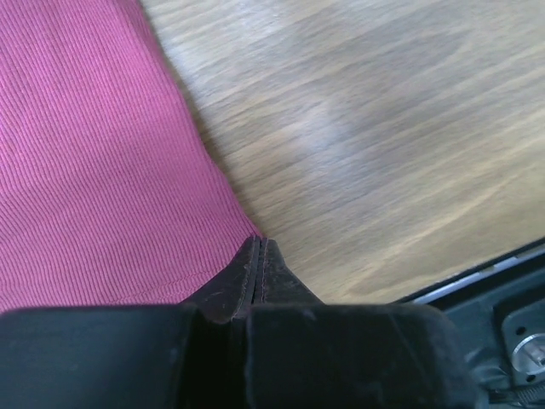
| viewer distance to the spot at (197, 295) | 8.6 cm |
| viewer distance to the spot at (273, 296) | 8.3 cm |
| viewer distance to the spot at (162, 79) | 12.8 cm |
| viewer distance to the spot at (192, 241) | 15.0 cm |
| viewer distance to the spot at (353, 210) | 15.8 cm |
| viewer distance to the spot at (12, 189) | 13.4 cm |
